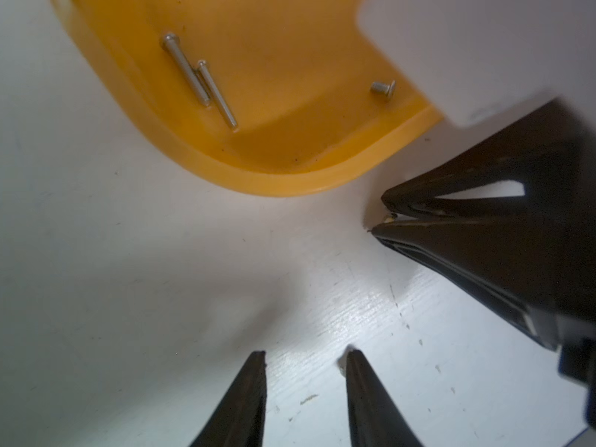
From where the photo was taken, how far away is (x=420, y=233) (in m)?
0.11

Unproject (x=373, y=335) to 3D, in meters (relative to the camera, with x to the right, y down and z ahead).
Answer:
(0.043, 0.059, 0.141)

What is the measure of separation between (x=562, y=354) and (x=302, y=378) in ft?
0.36

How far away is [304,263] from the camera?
0.14 meters

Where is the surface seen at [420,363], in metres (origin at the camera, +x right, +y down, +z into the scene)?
(0.072, 0.077, 0.145)

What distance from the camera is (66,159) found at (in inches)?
4.97

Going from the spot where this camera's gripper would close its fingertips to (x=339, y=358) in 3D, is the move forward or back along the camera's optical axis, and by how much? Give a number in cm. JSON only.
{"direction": "forward", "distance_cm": 4.4}

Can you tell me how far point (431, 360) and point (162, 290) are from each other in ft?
0.51

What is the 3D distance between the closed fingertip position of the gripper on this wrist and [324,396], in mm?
60

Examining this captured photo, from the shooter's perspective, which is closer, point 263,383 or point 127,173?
point 263,383

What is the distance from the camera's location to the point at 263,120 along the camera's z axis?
133 millimetres

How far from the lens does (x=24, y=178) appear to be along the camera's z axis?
0.410 ft

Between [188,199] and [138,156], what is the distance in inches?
1.23

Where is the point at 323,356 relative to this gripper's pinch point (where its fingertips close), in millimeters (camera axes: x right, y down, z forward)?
(10, 19, 43)

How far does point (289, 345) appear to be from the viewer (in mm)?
136

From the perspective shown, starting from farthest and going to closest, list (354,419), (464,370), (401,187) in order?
(464,370) → (401,187) → (354,419)

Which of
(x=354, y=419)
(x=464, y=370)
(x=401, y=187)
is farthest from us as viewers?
(x=464, y=370)

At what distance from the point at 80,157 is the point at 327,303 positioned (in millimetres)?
143

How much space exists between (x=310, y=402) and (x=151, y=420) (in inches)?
3.18

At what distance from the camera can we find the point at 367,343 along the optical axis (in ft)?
0.46

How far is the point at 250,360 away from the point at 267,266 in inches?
2.03

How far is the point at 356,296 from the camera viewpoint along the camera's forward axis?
0.459 feet

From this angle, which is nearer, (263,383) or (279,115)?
(263,383)

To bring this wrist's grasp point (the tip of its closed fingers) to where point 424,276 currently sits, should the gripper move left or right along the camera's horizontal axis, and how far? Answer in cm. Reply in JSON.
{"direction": "right", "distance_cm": 7.0}

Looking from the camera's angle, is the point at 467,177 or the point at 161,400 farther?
the point at 161,400

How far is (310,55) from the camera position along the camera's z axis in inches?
5.35

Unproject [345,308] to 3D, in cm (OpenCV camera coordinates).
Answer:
(2.7, 4.4, 13.9)
